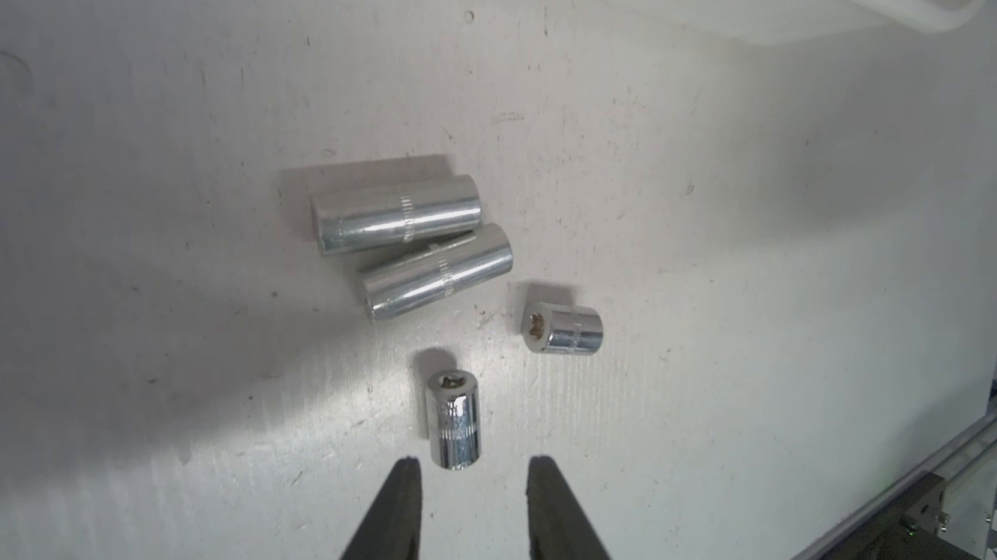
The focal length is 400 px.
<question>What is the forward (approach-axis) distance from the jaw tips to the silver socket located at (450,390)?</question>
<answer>3.6 cm</answer>
